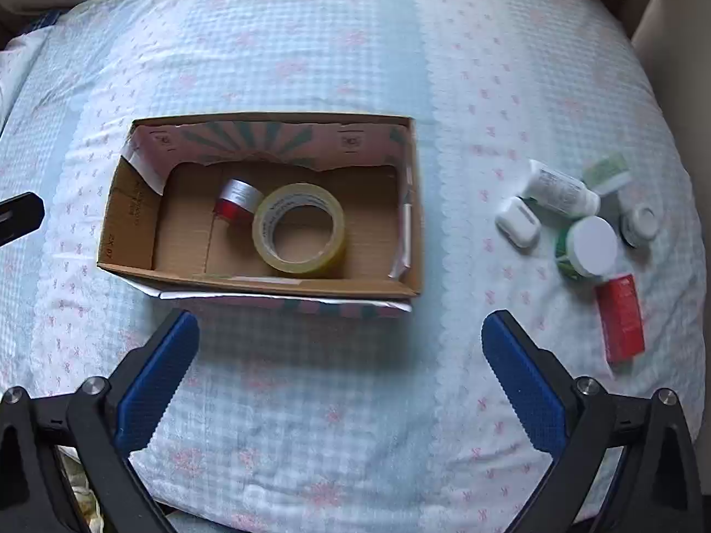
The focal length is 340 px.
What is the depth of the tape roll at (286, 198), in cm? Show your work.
Physical span: about 9.6 cm
Edges: (252, 229), (345, 229)
Span in pixels = 345 - 252 = 93 px
Depth = focal length * physical span / span in pixels = 340 * 9.6 / 93 = 35.1 cm
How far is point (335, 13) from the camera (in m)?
0.479
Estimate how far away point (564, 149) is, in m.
0.383
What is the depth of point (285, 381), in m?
0.326
